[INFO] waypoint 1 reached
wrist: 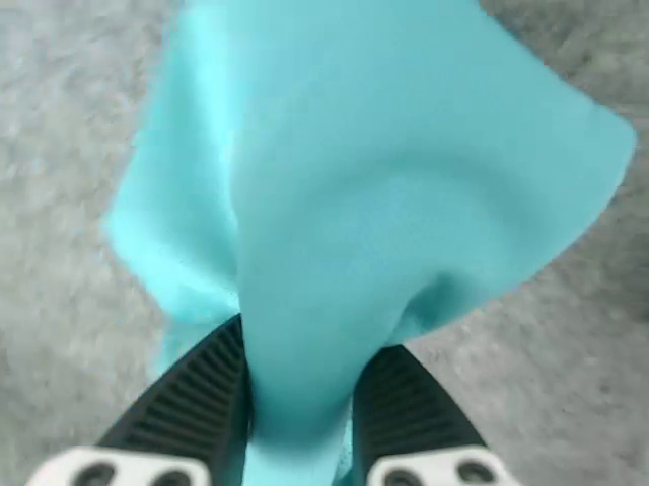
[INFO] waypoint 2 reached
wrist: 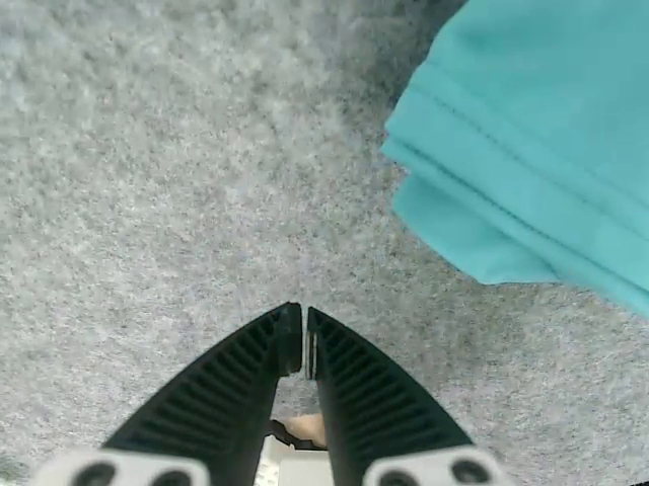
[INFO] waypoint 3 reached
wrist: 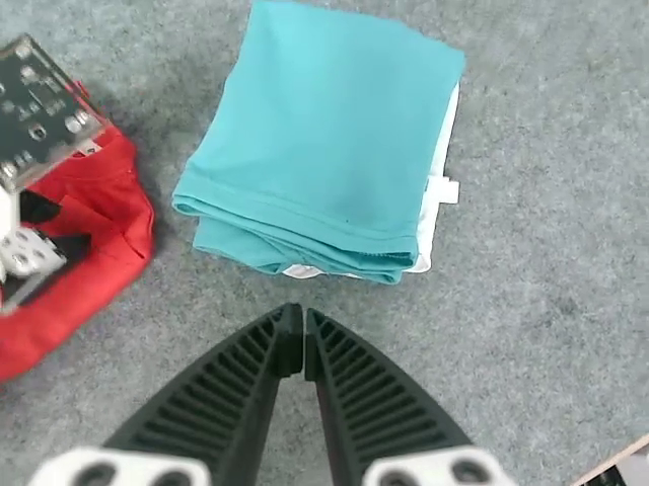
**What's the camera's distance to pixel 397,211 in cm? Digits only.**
27.4

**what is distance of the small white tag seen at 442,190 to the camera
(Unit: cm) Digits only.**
29.4

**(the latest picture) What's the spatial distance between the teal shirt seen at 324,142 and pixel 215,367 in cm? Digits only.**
20.1

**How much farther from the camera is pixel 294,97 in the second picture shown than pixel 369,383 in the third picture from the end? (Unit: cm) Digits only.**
4.7

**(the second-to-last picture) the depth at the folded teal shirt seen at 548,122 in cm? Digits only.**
10.9

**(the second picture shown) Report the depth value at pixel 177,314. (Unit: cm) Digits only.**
21.1

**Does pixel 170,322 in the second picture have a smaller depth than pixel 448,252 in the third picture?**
yes

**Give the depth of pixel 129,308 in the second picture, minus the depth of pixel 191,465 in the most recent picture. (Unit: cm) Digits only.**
13.7

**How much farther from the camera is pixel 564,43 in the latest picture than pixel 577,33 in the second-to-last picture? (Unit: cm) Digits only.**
26.0

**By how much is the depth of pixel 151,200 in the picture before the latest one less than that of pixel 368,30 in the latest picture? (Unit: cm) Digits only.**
12.0

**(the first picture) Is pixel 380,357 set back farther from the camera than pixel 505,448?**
no

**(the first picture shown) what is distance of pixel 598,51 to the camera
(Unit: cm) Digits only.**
15.1

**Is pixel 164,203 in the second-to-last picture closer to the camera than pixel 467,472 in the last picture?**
no

